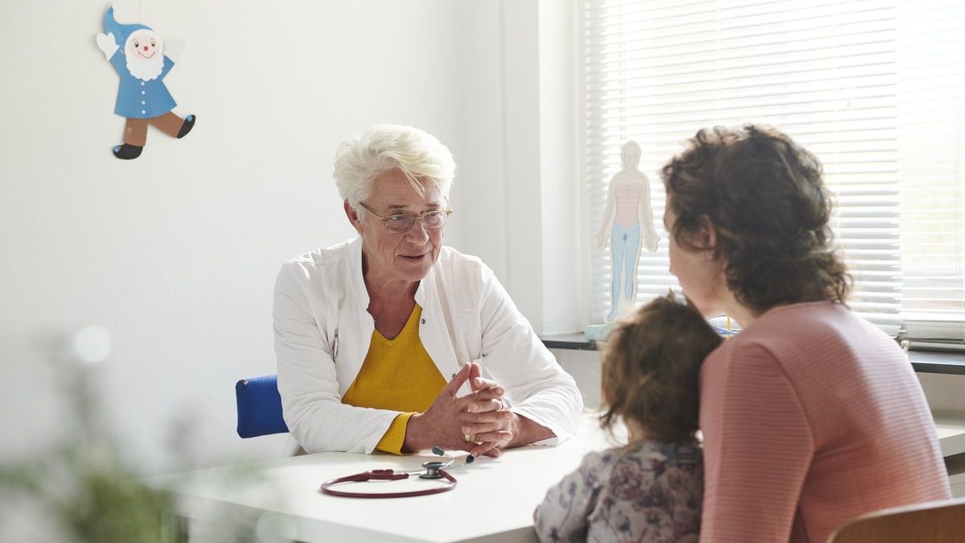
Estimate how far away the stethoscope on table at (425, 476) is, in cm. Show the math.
Edge pixels: (329, 496), (470, 454)
Physical span ~ 26.1 cm
Span in pixels = sqrt((470 - 329)**2 + (496 - 454)**2) = 147 px
Focal length ~ 1020 px
Depth = focal length * physical span / span in pixels = 1020 * 26.1 / 147 = 181.1 cm
